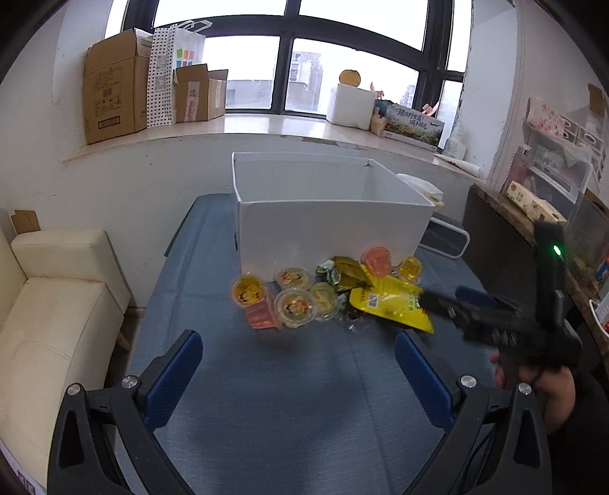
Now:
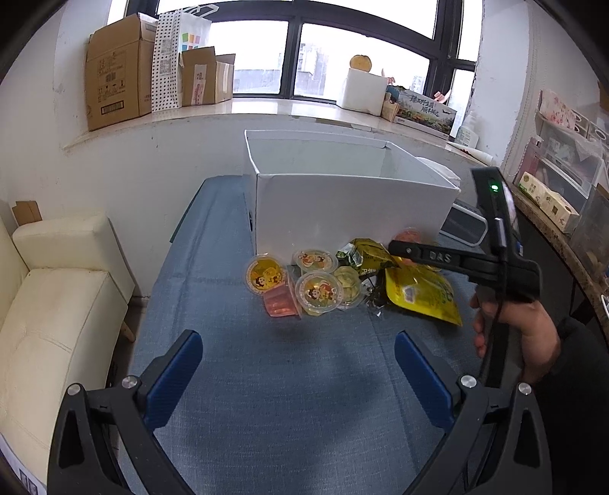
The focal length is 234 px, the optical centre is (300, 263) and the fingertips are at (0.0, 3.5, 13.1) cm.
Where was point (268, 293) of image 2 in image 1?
[251, 308]
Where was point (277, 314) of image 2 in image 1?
[259, 327]
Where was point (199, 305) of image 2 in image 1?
[190, 318]
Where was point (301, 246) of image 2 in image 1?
[281, 264]
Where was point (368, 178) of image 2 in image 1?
[346, 201]
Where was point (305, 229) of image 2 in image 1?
[286, 249]
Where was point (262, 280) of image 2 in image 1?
[246, 295]
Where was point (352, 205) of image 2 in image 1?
[328, 227]
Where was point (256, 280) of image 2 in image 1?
[240, 296]
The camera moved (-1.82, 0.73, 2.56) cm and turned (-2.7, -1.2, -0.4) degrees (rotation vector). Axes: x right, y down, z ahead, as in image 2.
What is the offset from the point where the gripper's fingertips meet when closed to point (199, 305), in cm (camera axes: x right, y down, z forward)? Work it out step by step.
Same point in image 1: (190, 318)
Lens distortion: too large to triangulate
Depth by eye ≈ 22.9 cm
Right of the camera ≈ -10.7 cm
Down from the camera ≈ 4.5 cm
Offset = (right, down, depth) − fingertips = (-10.7, 4.5, 22.9) − (0.0, 3.5, 13.1) = (-10.7, 1.0, 9.8) cm
Between the fingers? no
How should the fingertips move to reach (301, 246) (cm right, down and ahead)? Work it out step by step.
Same point in image 1: (281, 264)
Lens distortion: small
Without the rotation = (281, 264) rotated by (2.7, 1.2, 0.4) degrees = (286, 253)
Shift in x = 286 − 301 = -15 px
Pixels from centre = 286 − 300 = -14 px
Depth = (focal length × move right − pixels from centre × move ahead) / shift = (234 × (-1.82) − (-14) × 2.56) / (-15) = (-425.88 − (-35.84)) / (-15) = -390.04 / (-15) = 26.0 cm
Right of the camera = (x − centre x) × depth / focal length = (301 − 300) × 26.0 / 234 = 0.1 cm
Down from the camera = (y − centre y) × depth / focal length = (246 − 263) × 26.0 / 234 = -1.9 cm
Offset = (right, down, depth) − fingertips = (0.1, -1.9, 26.0) − (0.0, 3.5, 13.1) = (0.1, -5.4, 12.9) cm
Between the fingers? no
